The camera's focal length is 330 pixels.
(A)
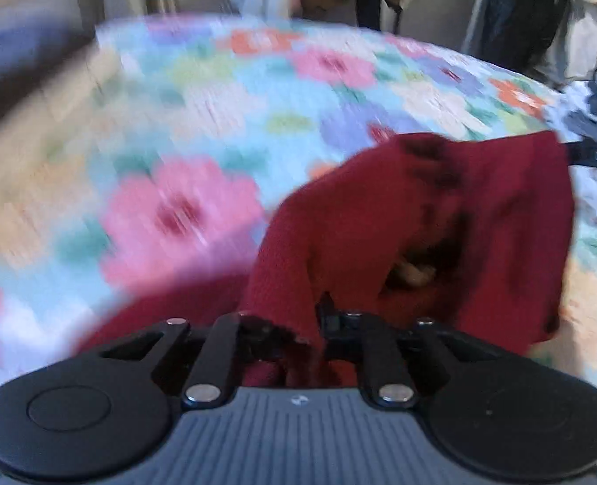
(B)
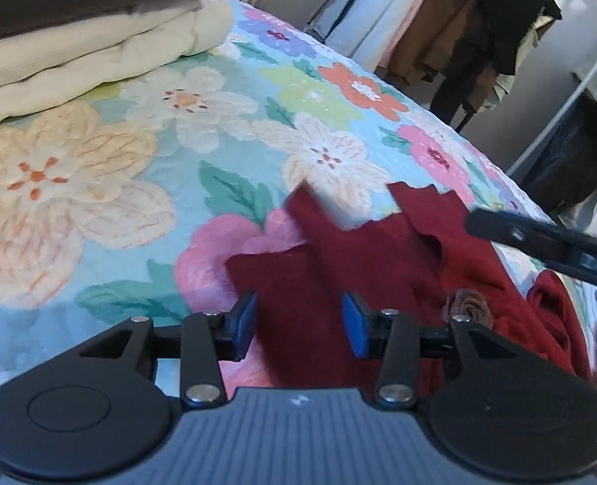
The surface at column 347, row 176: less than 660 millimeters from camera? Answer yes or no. yes
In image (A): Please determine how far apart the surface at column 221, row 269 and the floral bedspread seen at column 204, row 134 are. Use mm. 182 millimeters
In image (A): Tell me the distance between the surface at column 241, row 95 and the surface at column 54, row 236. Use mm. 294 millimeters
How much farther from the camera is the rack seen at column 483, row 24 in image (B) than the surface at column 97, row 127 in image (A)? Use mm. 313 millimeters
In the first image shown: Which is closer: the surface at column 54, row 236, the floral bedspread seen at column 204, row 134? the surface at column 54, row 236
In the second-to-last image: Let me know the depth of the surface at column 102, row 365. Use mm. 64 millimeters
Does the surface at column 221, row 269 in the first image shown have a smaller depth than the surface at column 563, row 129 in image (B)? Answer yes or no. yes
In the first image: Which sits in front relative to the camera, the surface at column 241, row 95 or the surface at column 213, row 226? the surface at column 213, row 226
